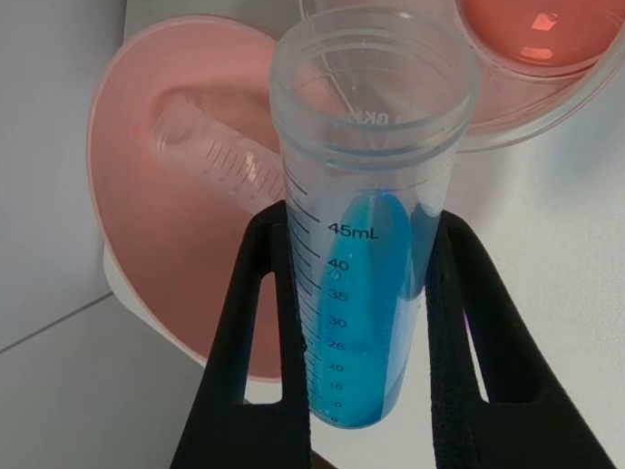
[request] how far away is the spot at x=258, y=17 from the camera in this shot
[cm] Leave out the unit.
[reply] 27.9
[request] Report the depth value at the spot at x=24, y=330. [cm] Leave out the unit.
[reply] 38.4
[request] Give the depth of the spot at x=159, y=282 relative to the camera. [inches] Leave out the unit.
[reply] 11.2
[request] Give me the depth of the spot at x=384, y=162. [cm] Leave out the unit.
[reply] 9.4
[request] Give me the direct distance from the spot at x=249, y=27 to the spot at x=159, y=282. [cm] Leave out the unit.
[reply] 14.0
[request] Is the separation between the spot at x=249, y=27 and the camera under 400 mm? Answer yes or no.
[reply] yes
